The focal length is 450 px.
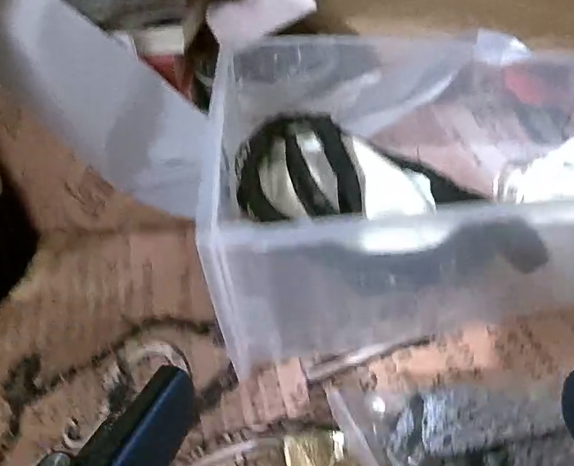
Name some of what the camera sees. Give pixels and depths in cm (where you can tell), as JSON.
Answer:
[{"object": "clear rectangular plastic bin", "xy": [452, 240]}, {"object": "printed paper table covering", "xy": [18, 356], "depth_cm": 18.4}, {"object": "transparent bag", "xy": [459, 450]}]

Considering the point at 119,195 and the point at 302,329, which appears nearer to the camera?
the point at 302,329

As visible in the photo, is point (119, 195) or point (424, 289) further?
point (119, 195)

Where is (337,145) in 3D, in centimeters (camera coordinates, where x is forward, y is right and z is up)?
(21.5, 2.4, 4.3)

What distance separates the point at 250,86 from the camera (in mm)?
254

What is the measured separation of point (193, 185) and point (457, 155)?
17.1 cm

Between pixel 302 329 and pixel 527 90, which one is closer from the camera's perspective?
pixel 302 329

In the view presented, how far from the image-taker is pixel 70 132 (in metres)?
0.22

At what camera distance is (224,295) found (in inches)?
5.18

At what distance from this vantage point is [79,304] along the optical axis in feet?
0.67

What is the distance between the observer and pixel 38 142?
0.20m

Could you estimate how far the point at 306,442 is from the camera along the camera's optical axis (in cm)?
15.0

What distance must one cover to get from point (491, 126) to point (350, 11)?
15.8 centimetres

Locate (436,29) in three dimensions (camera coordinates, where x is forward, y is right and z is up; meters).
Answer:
(0.362, 0.129, 0.189)

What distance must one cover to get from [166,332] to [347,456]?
96mm

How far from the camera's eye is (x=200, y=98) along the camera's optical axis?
0.973 feet

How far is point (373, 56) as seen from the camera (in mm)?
245

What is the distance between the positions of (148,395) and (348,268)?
7.0 cm
